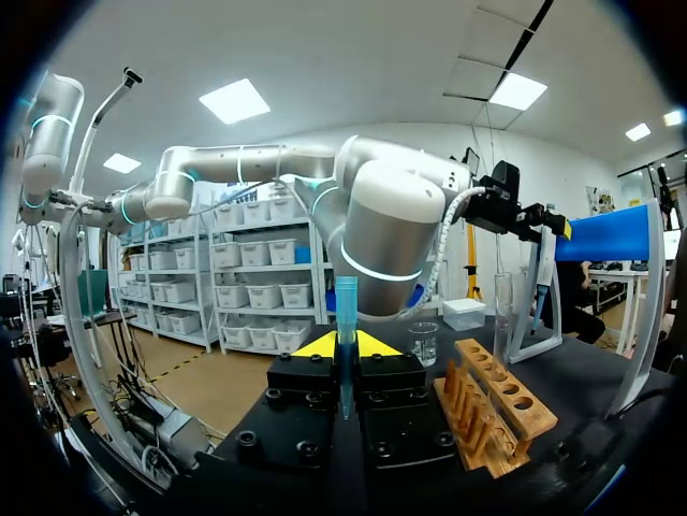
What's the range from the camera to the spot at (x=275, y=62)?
about 1.35 meters
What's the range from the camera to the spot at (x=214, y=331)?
about 2.26 meters
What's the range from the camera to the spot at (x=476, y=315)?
about 0.56 meters
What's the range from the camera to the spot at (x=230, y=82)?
about 1.45 meters
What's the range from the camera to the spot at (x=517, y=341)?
about 0.33 meters
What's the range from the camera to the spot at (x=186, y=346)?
about 2.12 meters
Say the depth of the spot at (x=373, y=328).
about 0.71 meters
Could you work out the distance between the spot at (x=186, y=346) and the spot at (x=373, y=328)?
about 2.71 meters
